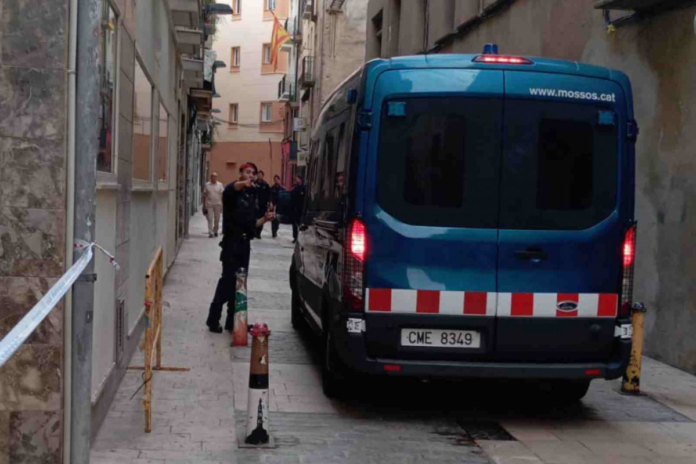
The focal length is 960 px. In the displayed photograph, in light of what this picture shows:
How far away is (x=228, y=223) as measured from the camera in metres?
9.98

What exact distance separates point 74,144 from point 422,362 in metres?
2.85

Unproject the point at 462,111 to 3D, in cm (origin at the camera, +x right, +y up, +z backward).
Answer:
(78, 82, -655)

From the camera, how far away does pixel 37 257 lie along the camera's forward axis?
487cm

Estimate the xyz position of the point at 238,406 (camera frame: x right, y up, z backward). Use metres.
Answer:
(-0.80, -1.27, -7.02)

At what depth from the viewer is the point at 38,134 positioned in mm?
4805

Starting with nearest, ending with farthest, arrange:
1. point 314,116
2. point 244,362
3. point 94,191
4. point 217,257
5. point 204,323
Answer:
point 94,191, point 244,362, point 204,323, point 217,257, point 314,116

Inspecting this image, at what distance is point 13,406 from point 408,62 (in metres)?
3.40

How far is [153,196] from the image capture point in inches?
445

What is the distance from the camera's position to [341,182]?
705 cm

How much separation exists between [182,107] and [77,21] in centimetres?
1728

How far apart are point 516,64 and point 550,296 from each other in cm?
161

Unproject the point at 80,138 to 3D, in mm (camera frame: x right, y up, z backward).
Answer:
(-1199, 417, -4312)

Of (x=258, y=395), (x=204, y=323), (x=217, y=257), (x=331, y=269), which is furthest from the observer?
(x=217, y=257)

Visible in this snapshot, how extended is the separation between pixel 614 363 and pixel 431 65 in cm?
242

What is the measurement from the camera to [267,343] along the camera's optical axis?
5.92 metres

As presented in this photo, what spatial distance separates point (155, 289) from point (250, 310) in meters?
5.31

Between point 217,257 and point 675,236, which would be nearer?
point 675,236

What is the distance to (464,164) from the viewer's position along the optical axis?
6578mm

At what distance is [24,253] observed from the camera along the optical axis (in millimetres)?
4859

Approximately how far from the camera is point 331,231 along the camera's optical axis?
7316 mm

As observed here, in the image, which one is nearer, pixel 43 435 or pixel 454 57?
pixel 43 435
